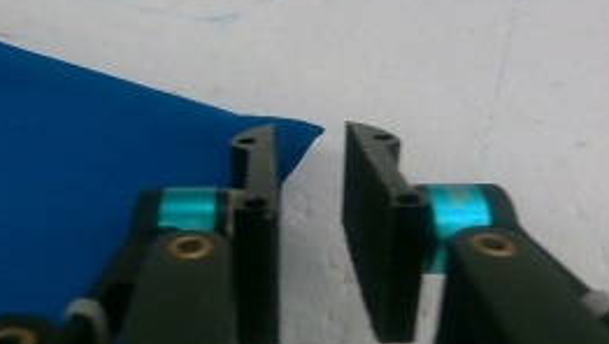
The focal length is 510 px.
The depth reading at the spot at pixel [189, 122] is 147mm.
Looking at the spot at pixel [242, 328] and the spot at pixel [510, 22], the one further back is the spot at pixel [510, 22].
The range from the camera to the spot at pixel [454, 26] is 166mm.
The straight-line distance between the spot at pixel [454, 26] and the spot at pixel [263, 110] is 67mm.
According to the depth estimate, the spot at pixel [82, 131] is 145mm from the camera.
